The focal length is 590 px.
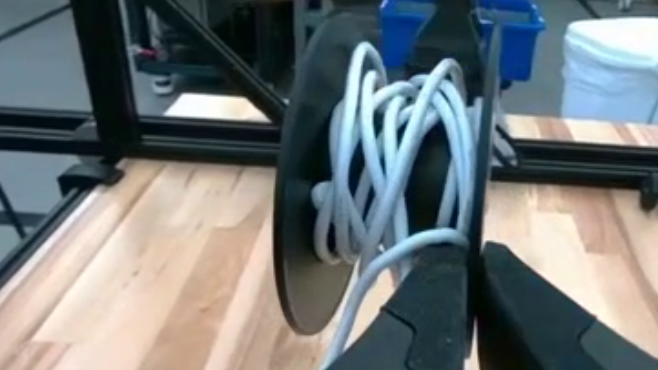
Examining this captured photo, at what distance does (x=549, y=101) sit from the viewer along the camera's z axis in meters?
2.501

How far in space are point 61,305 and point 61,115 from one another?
1.041 feet

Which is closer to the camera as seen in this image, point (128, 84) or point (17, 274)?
point (17, 274)

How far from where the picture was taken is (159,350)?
45.1 cm

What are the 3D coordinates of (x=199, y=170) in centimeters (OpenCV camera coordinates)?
(-13.8, -1.7, 67.1)

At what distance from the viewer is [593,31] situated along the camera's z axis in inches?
63.75

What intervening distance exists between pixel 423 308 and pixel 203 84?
2.733 meters

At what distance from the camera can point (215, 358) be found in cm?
44.2

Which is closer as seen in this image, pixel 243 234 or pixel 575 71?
pixel 243 234

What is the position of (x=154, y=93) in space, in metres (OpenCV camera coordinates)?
(-0.737, -0.395, 2.652)

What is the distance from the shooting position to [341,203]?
4.86 inches

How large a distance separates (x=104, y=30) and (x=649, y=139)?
65.4 cm

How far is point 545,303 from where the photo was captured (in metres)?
0.076

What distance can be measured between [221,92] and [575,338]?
2.661m

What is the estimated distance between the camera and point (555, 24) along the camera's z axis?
3563 mm

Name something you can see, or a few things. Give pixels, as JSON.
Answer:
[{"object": "round black disc-shaped reel", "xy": [301, 237]}]

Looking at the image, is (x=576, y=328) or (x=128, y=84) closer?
(x=576, y=328)

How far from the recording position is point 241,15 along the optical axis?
2.660 m
